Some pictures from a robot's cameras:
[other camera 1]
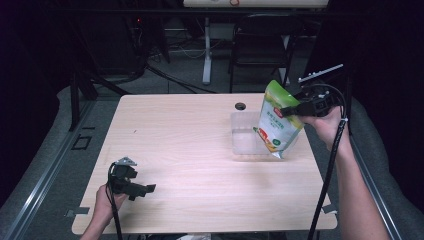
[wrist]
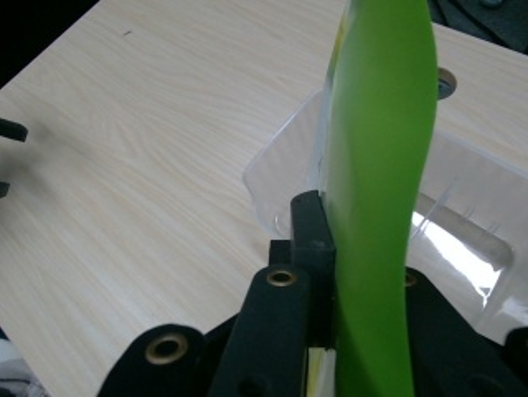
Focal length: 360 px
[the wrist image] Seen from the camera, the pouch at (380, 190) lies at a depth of 0.064 metres.
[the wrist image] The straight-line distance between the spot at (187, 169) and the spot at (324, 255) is 0.378 metres.
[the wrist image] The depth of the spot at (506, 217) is 0.297 metres.
